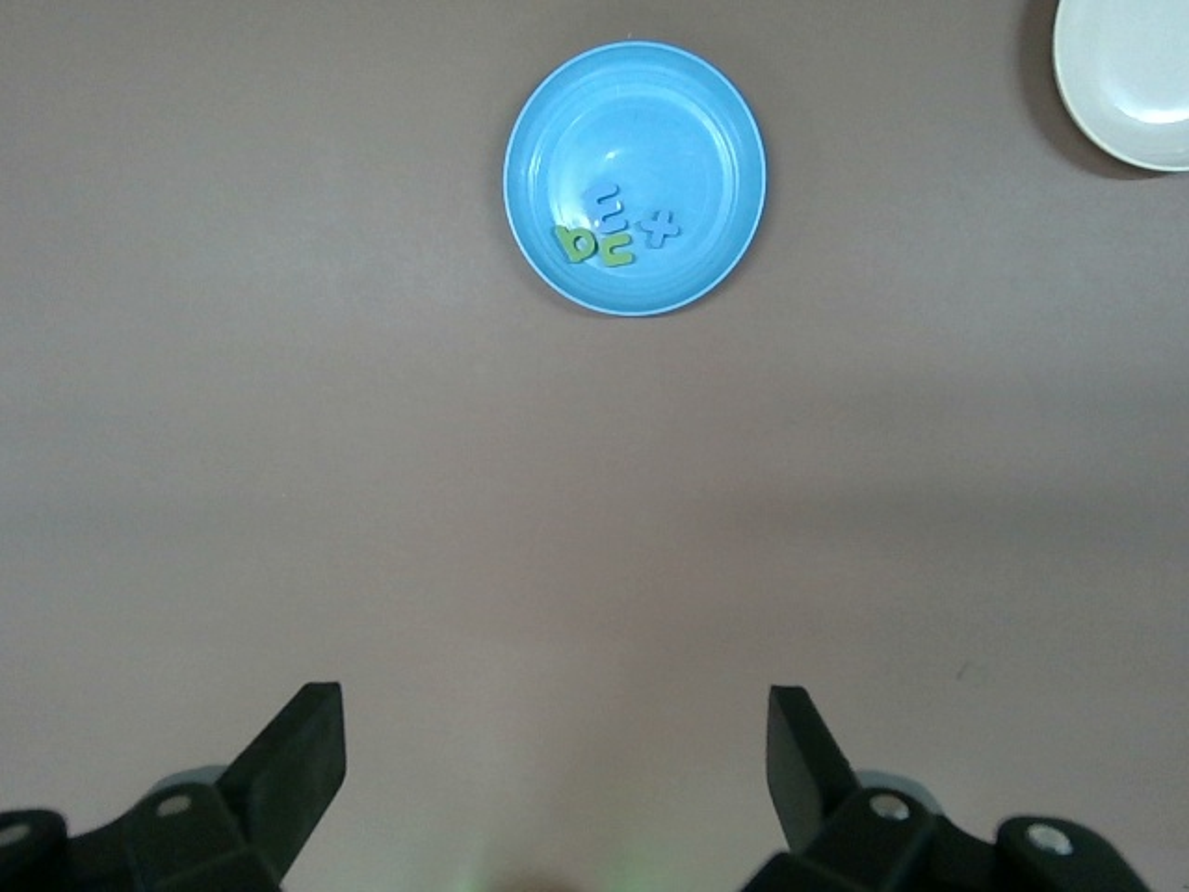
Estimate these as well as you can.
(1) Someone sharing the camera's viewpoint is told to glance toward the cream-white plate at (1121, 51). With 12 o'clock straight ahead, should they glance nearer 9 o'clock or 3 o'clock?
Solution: 3 o'clock
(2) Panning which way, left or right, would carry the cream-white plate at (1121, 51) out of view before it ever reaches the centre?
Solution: left
